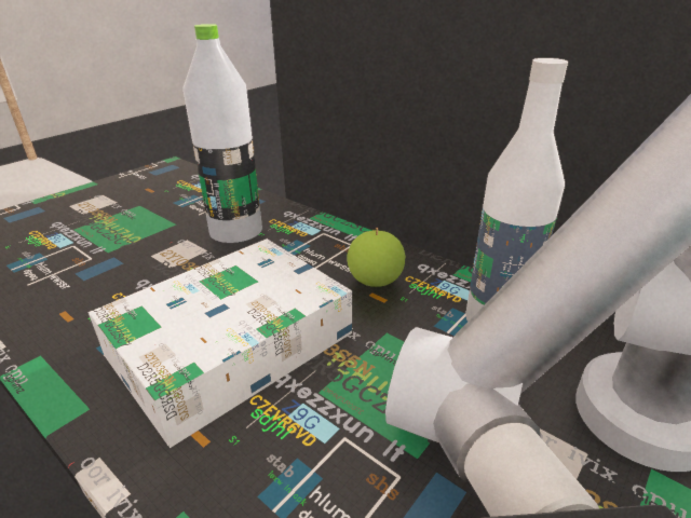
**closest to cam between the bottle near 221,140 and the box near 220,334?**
box

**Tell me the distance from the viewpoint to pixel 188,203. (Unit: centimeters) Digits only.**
88.3

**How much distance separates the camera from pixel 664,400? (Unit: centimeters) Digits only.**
39.7

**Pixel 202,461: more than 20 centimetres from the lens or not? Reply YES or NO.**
YES

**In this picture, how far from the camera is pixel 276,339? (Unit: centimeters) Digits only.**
47.4

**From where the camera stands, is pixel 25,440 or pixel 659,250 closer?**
pixel 659,250

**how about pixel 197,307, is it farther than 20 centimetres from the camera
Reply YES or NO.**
YES

